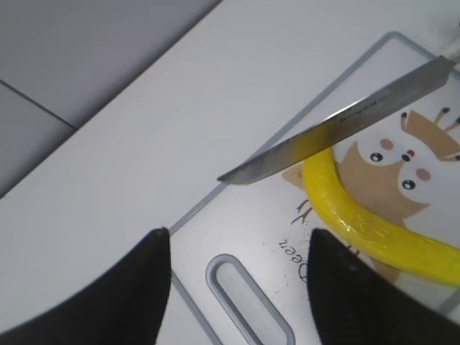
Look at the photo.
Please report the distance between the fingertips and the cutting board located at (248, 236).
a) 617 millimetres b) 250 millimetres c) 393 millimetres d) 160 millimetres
b) 250 millimetres
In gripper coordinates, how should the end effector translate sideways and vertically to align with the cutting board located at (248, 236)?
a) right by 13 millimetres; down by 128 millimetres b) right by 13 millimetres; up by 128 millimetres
a) right by 13 millimetres; down by 128 millimetres
